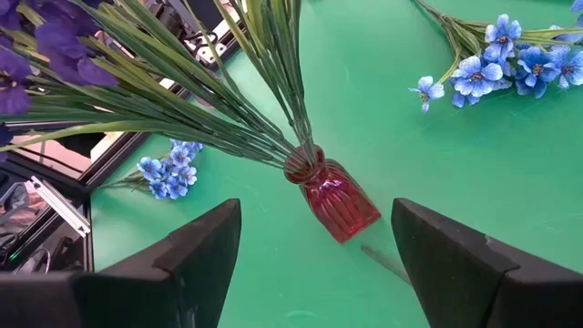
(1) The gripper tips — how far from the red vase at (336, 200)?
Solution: About 15.8 centimeters
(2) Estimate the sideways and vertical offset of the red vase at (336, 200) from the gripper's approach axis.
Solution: 3.0 centimeters right, 6.9 centimeters down
